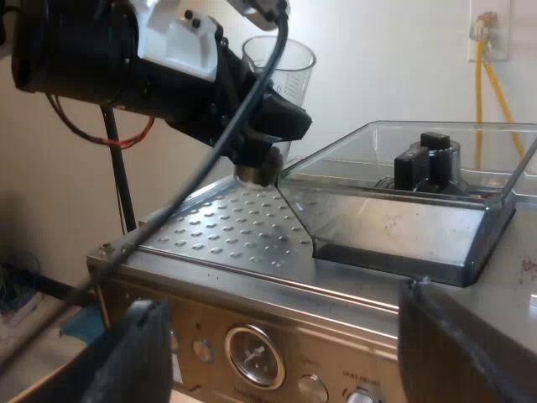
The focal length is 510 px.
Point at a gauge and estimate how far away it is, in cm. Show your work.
Position in the image: (254, 357)
Opposite edges: (230, 329), (279, 385)
Span in pixels = √((279 − 230)² + (385 − 329)²) = 74 px
Physical span ≈ 4.4 cm
Distance from the camera = focal length × physical span ÷ span in pixels = 510 × 4.4 ÷ 74 = 30.3 cm
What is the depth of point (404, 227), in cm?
29.8
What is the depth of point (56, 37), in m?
0.267
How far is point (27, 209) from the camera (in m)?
2.340
